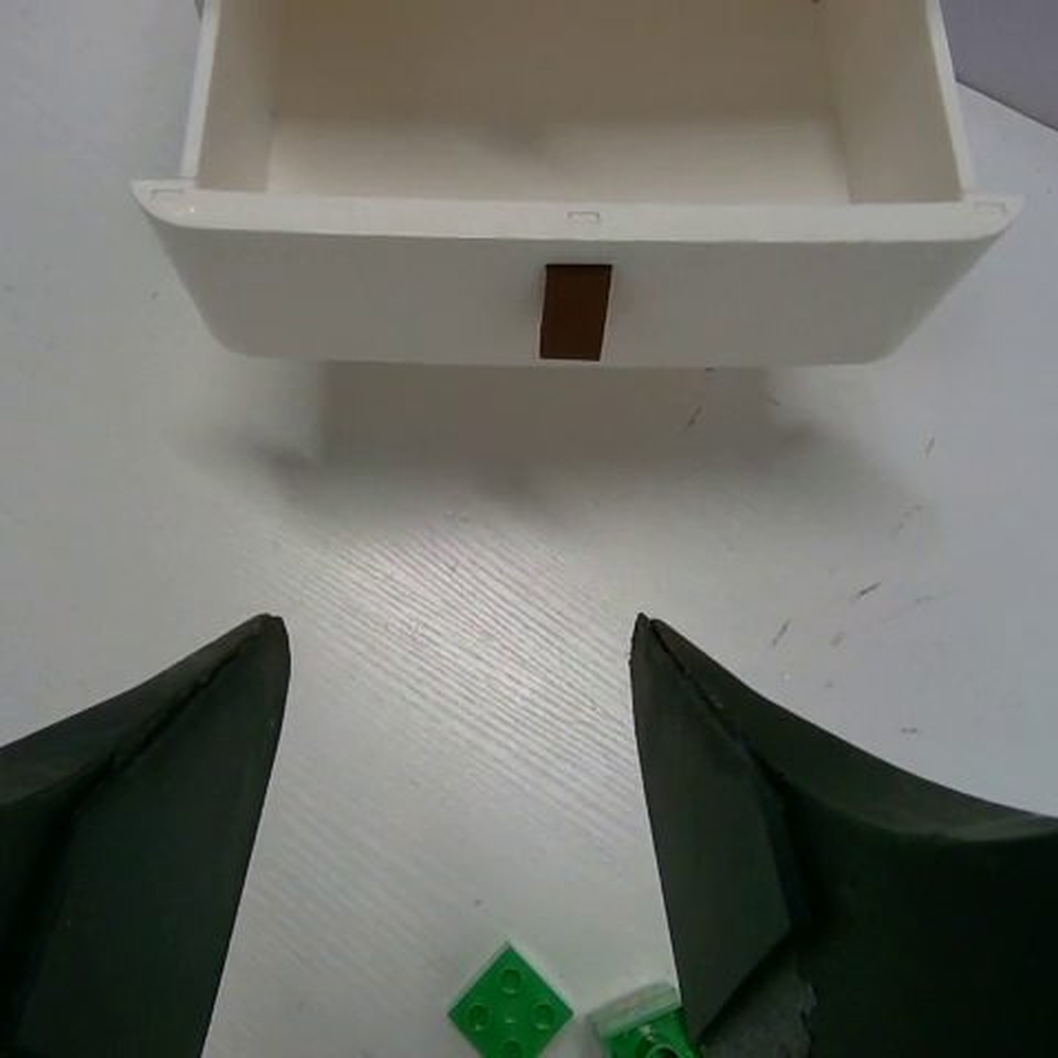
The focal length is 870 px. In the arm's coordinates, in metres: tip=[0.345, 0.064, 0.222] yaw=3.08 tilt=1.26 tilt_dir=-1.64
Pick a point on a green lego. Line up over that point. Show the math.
Green lego: at (510, 1015)
Where the gripper would land: (465, 775)
Offset right in the image ≈ 0.018 m
Offset up in the image ≈ -0.082 m
Image right, in the arm's axes = (cos(yaw), sin(yaw)) = (cos(3.08), sin(3.08)) = (-0.998, 0.062)
Image up, in the arm's axes = (-sin(yaw), cos(yaw)) = (-0.062, -0.998)
Move = offset right · image right + offset up · image up = 0.018 · (-0.998, 0.062) + (-0.082) · (-0.062, -0.998) = (-0.013, 0.083) m
Goal = tip + move = (0.345, 0.064) + (-0.013, 0.083) = (0.332, 0.147) m
Distance to move = √((-0.013)² + 0.083²) = 0.084 m
Lined up before the move (within 0.02 m)? 0.084 ≥ 0.02, so no
